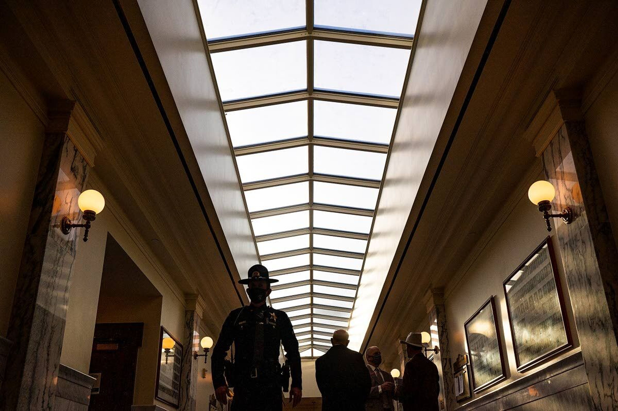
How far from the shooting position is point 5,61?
4754mm

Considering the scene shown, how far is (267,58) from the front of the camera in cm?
866

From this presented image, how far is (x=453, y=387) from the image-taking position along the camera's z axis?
11.2 m

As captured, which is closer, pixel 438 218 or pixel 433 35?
pixel 433 35

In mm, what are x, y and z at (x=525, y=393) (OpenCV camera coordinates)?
(2781, 2415, 7062)

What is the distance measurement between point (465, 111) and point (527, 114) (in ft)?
2.16

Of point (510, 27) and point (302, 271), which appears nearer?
point (510, 27)

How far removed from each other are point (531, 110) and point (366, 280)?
32.0ft

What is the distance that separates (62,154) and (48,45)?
3.46 feet

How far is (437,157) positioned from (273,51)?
3.16m

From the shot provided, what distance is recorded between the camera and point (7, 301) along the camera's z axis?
4703 mm

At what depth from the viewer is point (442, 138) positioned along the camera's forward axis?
677cm

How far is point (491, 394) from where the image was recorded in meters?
8.38

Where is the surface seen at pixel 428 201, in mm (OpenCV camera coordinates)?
(1801, -59, 8273)

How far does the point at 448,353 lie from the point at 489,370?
2.65 metres

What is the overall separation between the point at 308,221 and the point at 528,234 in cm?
774

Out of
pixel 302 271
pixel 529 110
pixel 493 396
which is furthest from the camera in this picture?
pixel 302 271

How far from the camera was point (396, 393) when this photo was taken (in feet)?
21.7

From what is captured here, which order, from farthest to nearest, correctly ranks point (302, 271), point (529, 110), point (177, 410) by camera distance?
point (302, 271) > point (177, 410) > point (529, 110)

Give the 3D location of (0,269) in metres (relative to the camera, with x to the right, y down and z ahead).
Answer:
(-2.59, 0.54, 4.62)

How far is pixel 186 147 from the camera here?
7.02m

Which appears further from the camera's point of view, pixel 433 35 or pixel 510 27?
pixel 433 35

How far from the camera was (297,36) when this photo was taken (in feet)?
27.3
